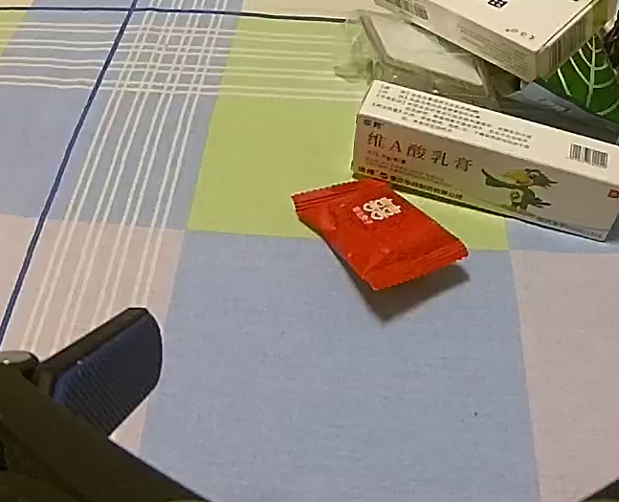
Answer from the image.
Given the spot at pixel (409, 119) and the checked tablecloth at (116, 144), return the one farther from the camera.
Answer:
checked tablecloth at (116, 144)
Kindly provide the distance between the checked tablecloth at (116, 144) and the spot at pixel (549, 340). Answer in cm. Roughly is fine.
Answer:
23
Find the real distance, not the image one, between the spot at pixel (245, 171) and the spot at pixel (489, 34). Answer in cm. Roughly is fine.
Answer:
14
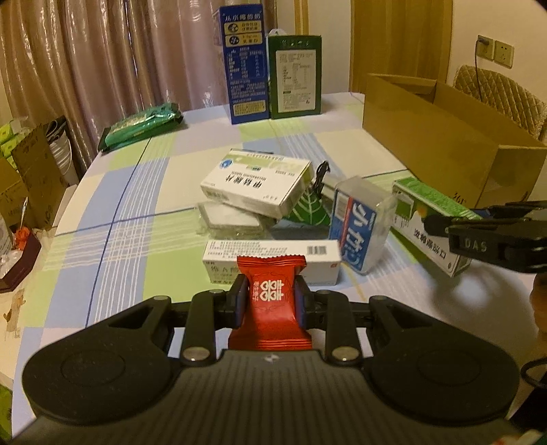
Given the spot at pixel (114, 131) and the red candy packet at (270, 305), return the one farther from the camera.
Answer:
spot at pixel (114, 131)
Kindly provide the distance between the red candy packet at (270, 305) and the blue label at (361, 224). Answer in cm. Roughly is fine.
Answer:
12
Find the real distance, not the image one, between the long white ointment box at (273, 248) and the checked tablecloth at (120, 219). Answer in cm. Roughly is fine.
Answer:
25
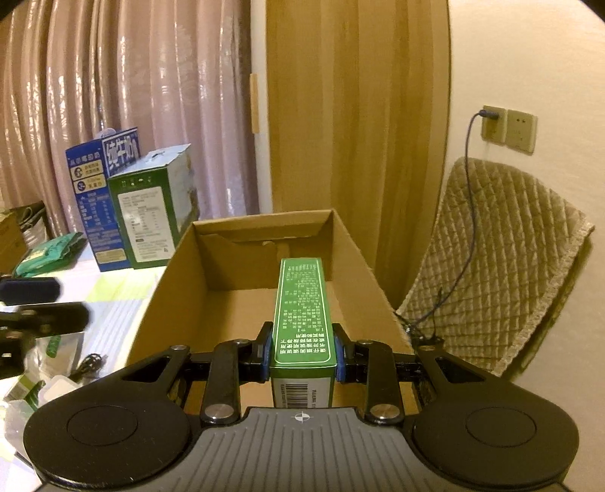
Given the spot at pixel (168, 110) and the carton at (303, 318), return the one farther from the camera.
Answer:
spot at pixel (168, 110)
Kindly provide the distance between the spot at pixel (477, 69) and the carton at (303, 318). Answer in cm. Roughly is fine.
Answer:
77
Find the real distance, not the image one, between the spot at pixel (356, 191) and the spot at pixel (241, 213). Answer in cm. Roughly is fine.
Answer:
91
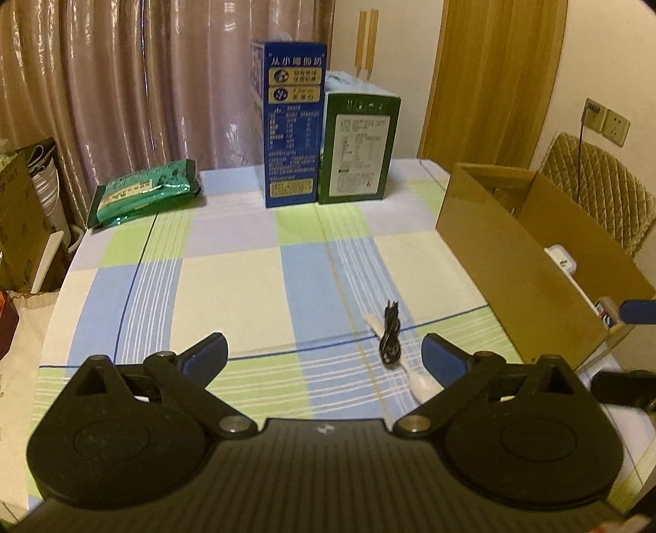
Given the open cardboard box at (513, 263) and the blue carton at (293, 123), return the one farther from the camera.
Answer:
blue carton
Kindly provide the distance between the spot at pixel (137, 46) and the green carton at (357, 148). Answer in cm. Roughly is fine.
Answer:
115
Find the real distance, not the image one, between the white spoon at (420, 388) and the blue carton at (293, 123). Answer in cm. Roughly is fine.
Answer:
40
